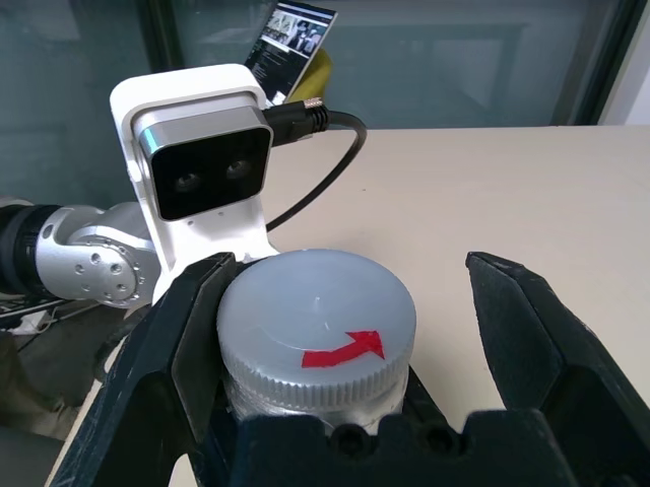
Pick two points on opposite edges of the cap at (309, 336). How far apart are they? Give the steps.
Physical span ≈ 4.9 cm
Endpoints: (217, 327), (413, 346)
Span in pixels = √((413 − 217)² + (346 − 327)²) = 197 px
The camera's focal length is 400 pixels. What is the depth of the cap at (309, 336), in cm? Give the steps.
Depth = focal length × physical span ÷ span in pixels = 400 × 4.9 ÷ 197 = 9.9 cm
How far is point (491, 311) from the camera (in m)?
0.11
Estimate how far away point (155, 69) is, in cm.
105.6
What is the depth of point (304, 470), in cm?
5.5
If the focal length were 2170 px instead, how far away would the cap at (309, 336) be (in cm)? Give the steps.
Depth = focal length × physical span ÷ span in pixels = 2170 × 4.9 ÷ 197 = 54.0 cm
